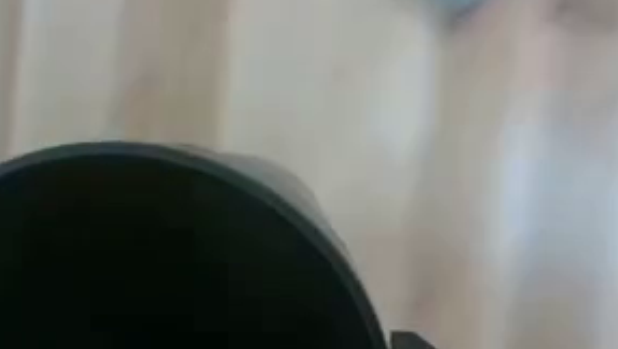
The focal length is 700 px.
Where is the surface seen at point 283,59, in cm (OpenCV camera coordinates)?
(-1.1, -4.8, 30.3)

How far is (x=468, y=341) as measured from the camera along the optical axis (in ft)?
0.963

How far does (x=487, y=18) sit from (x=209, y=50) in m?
0.117

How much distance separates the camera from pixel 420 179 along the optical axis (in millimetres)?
298

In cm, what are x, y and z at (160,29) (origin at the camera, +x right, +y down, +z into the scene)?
(-6.3, -6.1, 30.6)

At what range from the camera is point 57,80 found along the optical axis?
307mm

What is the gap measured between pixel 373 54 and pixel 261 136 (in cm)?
5.8

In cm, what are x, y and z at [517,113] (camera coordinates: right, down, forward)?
(8.7, -2.5, 29.7)

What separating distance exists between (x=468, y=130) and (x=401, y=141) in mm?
28

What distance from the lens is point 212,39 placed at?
30.4 centimetres

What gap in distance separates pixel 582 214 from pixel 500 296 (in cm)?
4.8

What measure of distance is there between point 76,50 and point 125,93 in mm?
29

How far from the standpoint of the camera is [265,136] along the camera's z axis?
0.301 meters

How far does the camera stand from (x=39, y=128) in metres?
0.306

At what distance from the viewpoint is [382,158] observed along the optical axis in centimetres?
29.9

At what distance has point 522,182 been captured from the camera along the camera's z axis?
296mm

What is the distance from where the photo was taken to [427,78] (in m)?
0.300

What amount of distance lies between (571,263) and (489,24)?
0.346 ft
